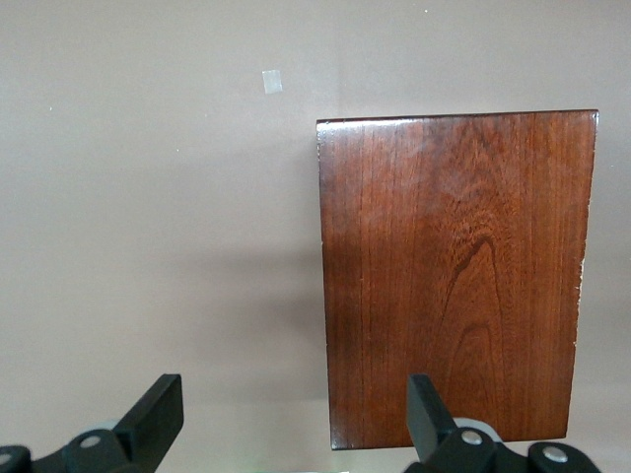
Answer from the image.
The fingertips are forty-two centimetres off the table.
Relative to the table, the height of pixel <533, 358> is twenty-one centimetres.
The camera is fifty-seven centimetres above the table.
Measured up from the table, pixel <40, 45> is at zero centimetres.
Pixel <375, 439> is twenty-one centimetres above the table.
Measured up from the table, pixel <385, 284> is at twenty-one centimetres.
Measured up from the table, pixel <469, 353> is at twenty-one centimetres.
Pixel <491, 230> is twenty-one centimetres above the table.
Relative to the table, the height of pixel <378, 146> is twenty-one centimetres.
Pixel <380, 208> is twenty-one centimetres above the table.
